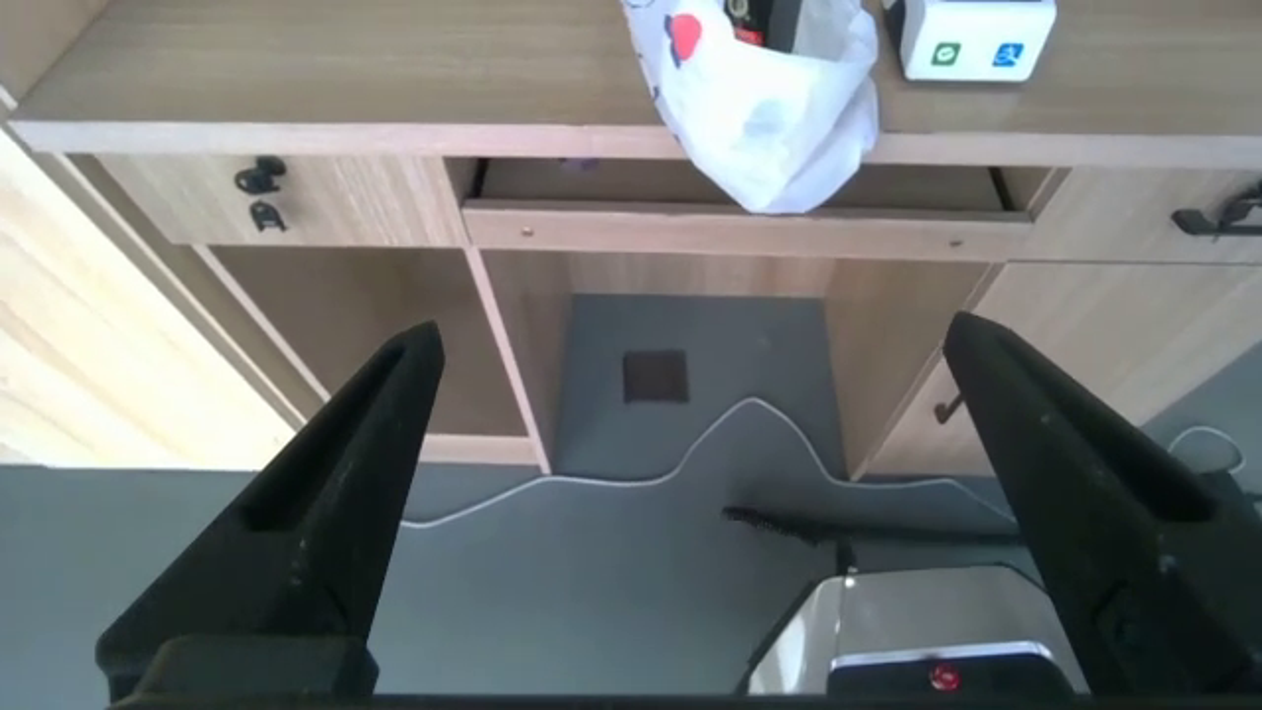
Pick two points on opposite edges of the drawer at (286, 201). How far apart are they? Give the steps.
True size ≈ 29.8 cm
Opposite edges: (135, 201), (454, 201)
Size in the image = 454 - 135 = 319 px
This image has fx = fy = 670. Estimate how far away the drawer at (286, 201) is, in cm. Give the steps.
Distance from the camera = focal length × true size / size in the image = 670 × 29.8 / 319 = 62.6 cm
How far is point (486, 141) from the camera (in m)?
0.521
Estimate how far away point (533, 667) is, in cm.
98.9
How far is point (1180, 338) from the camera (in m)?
0.738
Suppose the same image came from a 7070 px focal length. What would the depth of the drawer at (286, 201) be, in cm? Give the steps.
Distance from the camera = focal length × true size / size in the image = 7070 × 29.8 / 319 = 660.5 cm
